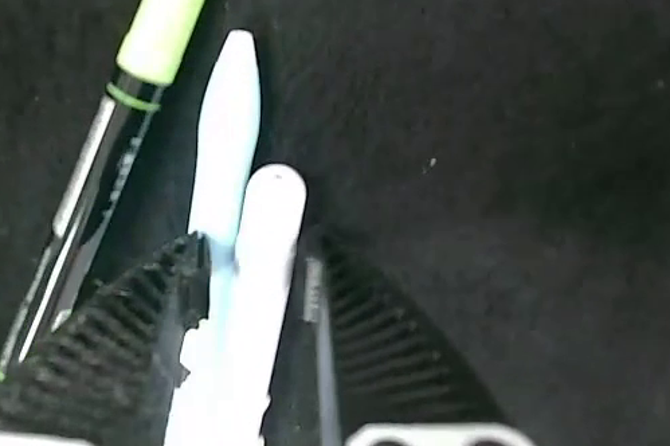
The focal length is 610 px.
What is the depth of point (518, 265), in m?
0.13
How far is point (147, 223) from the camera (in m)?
0.13
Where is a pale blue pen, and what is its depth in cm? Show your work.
Position in the image: (228, 125)
Opposite edges: (194, 183), (243, 190)
Apparent size = √((243 - 194)² + (190 - 183)²) = 49 px
Actual size ≈ 1.0 cm
Distance = focal length × actual size / apparent size = 610 × 1.0 / 49 = 12.4 cm
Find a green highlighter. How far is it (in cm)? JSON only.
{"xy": [155, 45], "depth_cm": 10.5}
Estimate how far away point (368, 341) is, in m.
0.10
